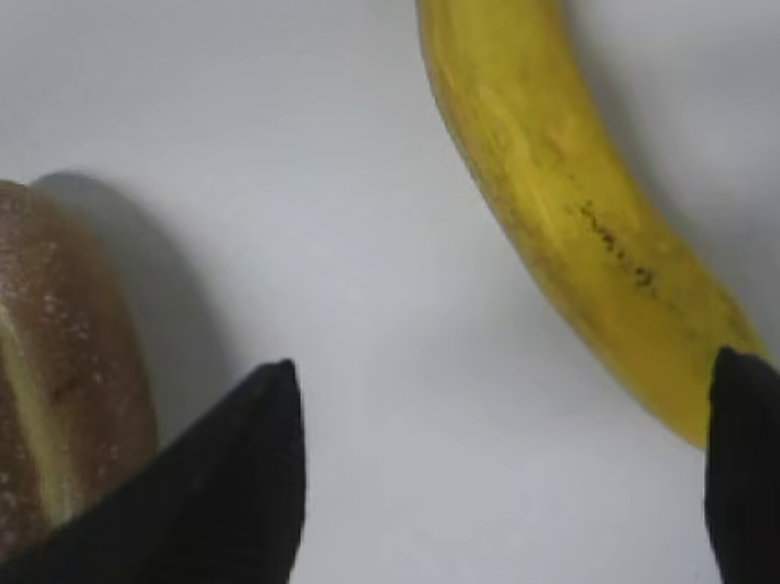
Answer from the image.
how far is the banana at pixel (557,174) in front of gripper along the direction its pointing
I need it in centimeters. Tell me briefly.
The gripper's remaining advance to be level with the banana at pixel (557,174) is 9.9 cm.
which way to nudge the arm for the banana at pixel (557,174), left or right
Tell me briefly.
Horizontally, the banana at pixel (557,174) is offset from the gripper to the right.
